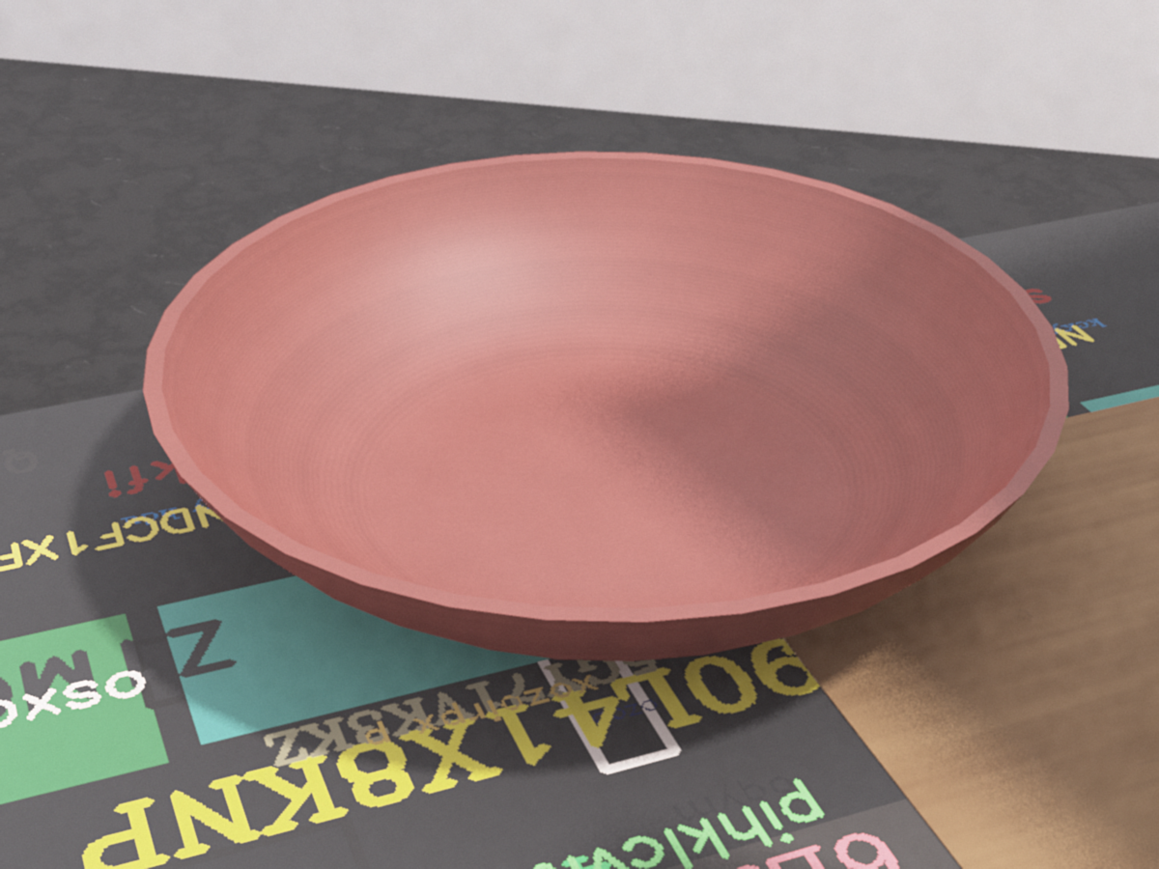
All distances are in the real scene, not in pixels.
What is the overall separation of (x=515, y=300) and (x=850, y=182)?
84.96 inches

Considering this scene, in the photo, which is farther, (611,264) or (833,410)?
(611,264)

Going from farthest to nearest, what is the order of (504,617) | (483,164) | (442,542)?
1. (483,164)
2. (442,542)
3. (504,617)

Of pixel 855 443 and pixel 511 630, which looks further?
pixel 855 443

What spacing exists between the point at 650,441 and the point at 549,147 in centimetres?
226.0

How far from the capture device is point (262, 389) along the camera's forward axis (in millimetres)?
340

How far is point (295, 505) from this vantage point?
31.8 centimetres

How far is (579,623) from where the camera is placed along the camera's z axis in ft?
0.84

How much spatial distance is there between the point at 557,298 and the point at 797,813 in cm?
14.2

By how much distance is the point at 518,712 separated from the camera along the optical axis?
292 millimetres

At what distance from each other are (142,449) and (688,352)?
11.0 cm

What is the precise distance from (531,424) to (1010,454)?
0.309 feet

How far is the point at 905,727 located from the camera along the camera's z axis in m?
0.29

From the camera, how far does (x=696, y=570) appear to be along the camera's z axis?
0.32m

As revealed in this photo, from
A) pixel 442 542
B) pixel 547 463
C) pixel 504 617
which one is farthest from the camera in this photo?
pixel 547 463

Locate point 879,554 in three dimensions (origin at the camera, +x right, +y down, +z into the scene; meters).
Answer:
(0.050, 0.020, 0.309)

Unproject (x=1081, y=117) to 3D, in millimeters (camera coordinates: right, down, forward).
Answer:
(693, -438, 2544)

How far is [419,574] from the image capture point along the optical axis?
1.033 ft

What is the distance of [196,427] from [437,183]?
91 mm

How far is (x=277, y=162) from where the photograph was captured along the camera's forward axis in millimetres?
2526

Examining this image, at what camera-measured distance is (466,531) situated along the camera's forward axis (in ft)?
1.07

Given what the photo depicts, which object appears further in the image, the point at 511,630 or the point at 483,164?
the point at 483,164

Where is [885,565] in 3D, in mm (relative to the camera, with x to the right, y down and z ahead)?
(44, 19, 267)
